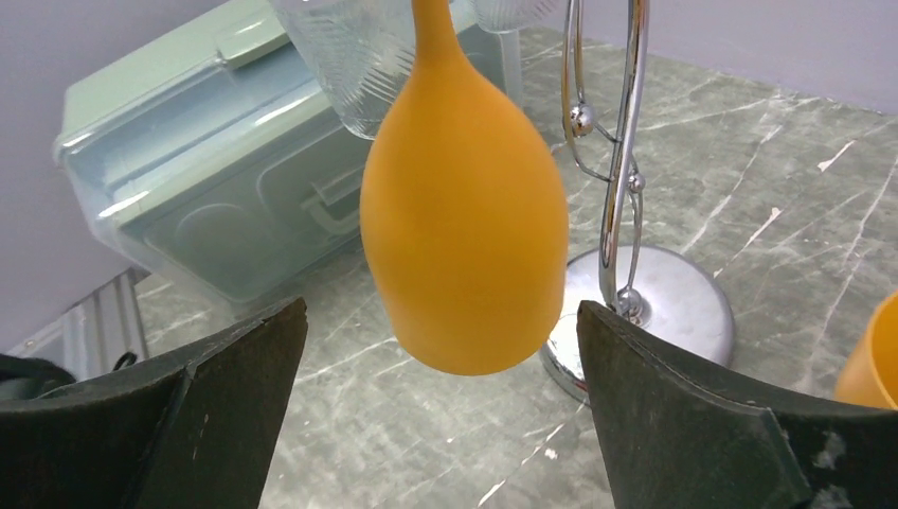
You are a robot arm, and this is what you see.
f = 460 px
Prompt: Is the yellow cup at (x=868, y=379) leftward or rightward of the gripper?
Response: right

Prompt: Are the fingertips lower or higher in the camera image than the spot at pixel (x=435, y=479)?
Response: higher

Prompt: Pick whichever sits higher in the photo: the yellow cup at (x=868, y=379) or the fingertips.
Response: the fingertips

